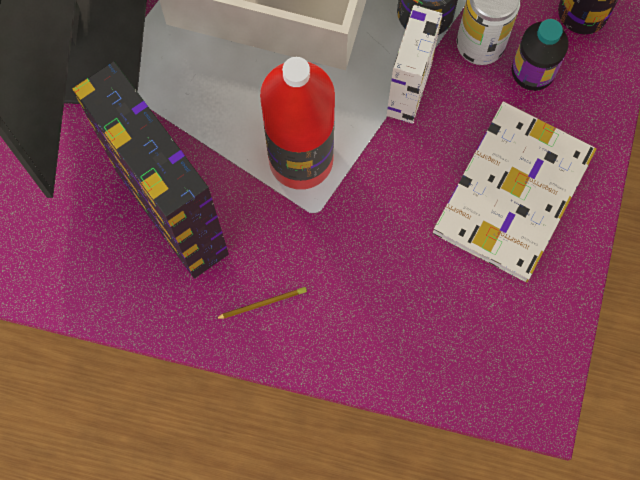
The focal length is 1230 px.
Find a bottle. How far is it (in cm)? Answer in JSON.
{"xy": [540, 55], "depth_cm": 159.5}
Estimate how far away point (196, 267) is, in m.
1.583
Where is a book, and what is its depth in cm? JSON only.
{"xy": [514, 191], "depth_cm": 163.4}
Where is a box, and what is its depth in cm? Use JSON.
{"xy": [413, 63], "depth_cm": 151.8}
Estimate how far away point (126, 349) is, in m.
1.612
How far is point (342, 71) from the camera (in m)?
1.697
